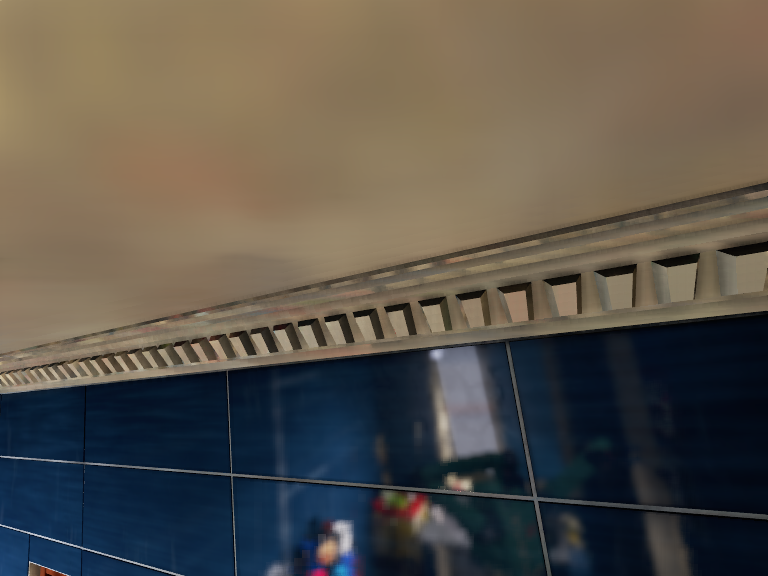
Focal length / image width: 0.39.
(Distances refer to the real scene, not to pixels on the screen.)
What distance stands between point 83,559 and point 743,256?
1.382 metres

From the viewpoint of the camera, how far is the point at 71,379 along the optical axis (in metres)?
0.863

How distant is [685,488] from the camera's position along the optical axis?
345 mm

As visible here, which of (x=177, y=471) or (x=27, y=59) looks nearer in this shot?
(x=27, y=59)

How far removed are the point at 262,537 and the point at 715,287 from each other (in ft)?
2.480

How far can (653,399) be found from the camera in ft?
1.191

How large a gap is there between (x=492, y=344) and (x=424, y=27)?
406mm

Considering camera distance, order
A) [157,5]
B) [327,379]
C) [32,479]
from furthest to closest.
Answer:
[32,479] > [327,379] > [157,5]

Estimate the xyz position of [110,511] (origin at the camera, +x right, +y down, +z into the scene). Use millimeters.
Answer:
(-656, 536, 766)

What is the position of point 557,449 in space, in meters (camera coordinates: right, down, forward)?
(0.216, 0.201, 0.397)

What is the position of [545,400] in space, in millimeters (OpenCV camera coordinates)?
(206, 143, 407)

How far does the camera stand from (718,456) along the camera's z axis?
1.104ft

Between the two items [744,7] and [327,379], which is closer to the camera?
[744,7]

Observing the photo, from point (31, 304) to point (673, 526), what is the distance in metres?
0.745

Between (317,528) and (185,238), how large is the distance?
1.737ft

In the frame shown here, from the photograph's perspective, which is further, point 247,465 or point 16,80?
point 247,465

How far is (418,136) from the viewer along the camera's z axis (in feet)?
0.463

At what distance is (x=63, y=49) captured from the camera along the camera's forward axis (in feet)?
0.279

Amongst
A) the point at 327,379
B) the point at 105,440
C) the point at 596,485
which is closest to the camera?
the point at 596,485

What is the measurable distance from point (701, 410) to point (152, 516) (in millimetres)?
994

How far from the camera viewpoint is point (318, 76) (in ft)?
0.339

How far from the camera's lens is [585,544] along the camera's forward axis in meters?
0.377

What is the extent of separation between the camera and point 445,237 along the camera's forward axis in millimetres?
298
